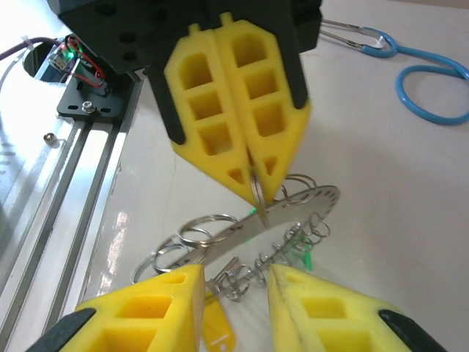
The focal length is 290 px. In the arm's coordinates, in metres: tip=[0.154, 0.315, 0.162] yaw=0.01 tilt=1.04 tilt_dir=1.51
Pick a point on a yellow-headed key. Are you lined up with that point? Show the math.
Yellow-headed key: at (216, 326)
Spot straight below the gripper: (211, 325)
Error right in the picture ≈ 0.004 m
Error up in the picture ≈ -0.001 m
Picture right, in the arm's axes = (cos(yaw), sin(yaw)) = (cos(0.01), sin(0.01)) = (1.000, 0.010)
Picture up, in the arm's axes = (-sin(yaw), cos(yaw)) = (-0.010, 1.000)
Move = error right × picture right + error up × picture up = 0.004 × (1.000, 0.010) + (-0.001) × (-0.010, 1.000) = (0.004, -0.001) m
New position = tip + move = (0.154, 0.315) + (0.004, -0.001) = (0.158, 0.314) m
Distance to move = √(0.004² + (-0.001)²) = 0.004 m
Lined up (within 0.02 m)? 0.004 < 0.02, so yes
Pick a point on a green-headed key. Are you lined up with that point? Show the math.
Green-headed key: at (306, 255)
Spot straight below the gripper: (211, 325)
Error right in the picture ≈ 0.082 m
Error up in the picture ≈ 0.057 m
Picture right, in the arm's axes = (cos(yaw), sin(yaw)) = (cos(0.01), sin(0.01)) = (1.000, 0.010)
Picture up, in the arm's axes = (-sin(yaw), cos(yaw)) = (-0.010, 1.000)
Move = error right × picture right + error up × picture up = 0.082 × (1.000, 0.010) + 0.057 × (-0.010, 1.000) = (0.081, 0.058) m
New position = tip + move = (0.154, 0.315) + (0.081, 0.058) = (0.235, 0.373) m
Distance to move = √(0.081² + 0.058²) = 0.100 m
Lined up (within 0.02 m)? 0.100 ≥ 0.02, so no
